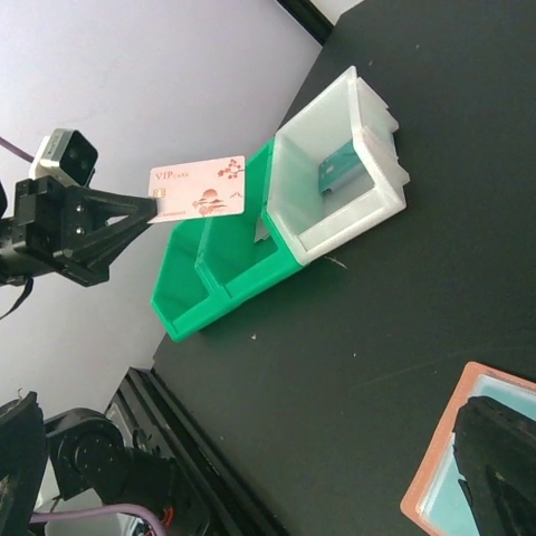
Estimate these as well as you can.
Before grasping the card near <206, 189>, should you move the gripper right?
No

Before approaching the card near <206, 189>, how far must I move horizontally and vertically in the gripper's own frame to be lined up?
1.3 inches to the left, 1.0 inches down

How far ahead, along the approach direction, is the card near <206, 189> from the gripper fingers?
11.0 inches

